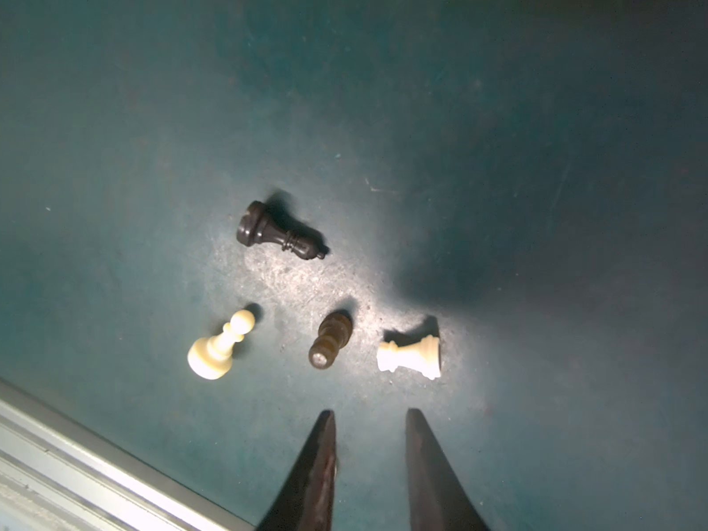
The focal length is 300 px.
How far away along the pointing direction is the black pawn @ (336, 327) from the gripper fingertips?
[1] 0.051 meters
[2] 0.025 meters
[1]
Find: distance between gripper tips and the white pawn @ (209, 355).
[1] 0.146 meters
[2] 0.059 meters
[3] 0.093 meters
[3]
Right or left: which way to slide the gripper toward the black pawn @ (336, 327)?
[1] left
[2] right
[1]
